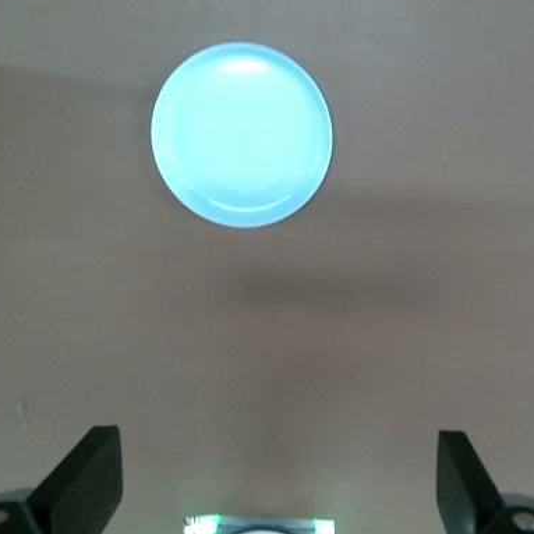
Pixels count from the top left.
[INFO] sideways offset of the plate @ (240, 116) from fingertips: left 68 mm
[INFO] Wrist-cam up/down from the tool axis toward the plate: up
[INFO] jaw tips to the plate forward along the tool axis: 418 mm
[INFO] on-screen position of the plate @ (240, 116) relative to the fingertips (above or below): above
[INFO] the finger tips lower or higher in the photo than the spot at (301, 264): lower
